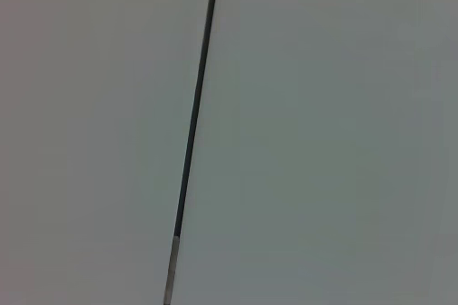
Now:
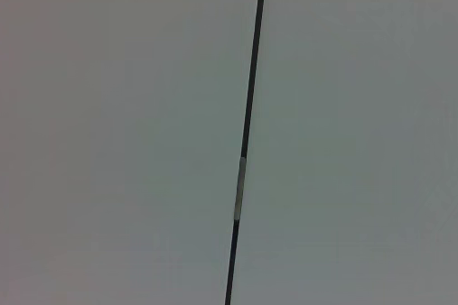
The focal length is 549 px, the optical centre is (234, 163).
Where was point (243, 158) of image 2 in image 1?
[176, 237]
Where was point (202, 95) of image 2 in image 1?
[134, 170]
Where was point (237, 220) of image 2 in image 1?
out of view
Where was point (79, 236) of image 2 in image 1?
out of view
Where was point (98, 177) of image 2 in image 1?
[8, 257]
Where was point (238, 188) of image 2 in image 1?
[169, 272]
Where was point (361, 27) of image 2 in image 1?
[305, 108]
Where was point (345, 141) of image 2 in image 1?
[285, 225]
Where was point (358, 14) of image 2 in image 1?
[301, 95]
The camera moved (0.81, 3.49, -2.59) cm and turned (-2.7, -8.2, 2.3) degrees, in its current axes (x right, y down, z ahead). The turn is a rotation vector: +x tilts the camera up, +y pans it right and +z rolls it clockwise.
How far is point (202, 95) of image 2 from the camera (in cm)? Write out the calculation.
In image 1: (134, 170)
Lens distortion: small
Corrected for the turn = (134, 170) rotated by (2.7, 8.2, -2.3) degrees = (213, 147)
Parallax in y = 147 - 95 = 52 px
Pixels from centre = 147 - 163 = -16 px
Depth = (focal length * move down - pixels from centre * move ahead) / parallax = (549 * 3.49 - (-16) * (-2.59)) / 52 = (1916.01 - 41.44) / 52 = 1874.57 / 52 = 36.0 cm
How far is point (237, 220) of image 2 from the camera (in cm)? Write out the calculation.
In image 1: out of view, so can't triangulate
Estimated depth ~ 36.5 cm
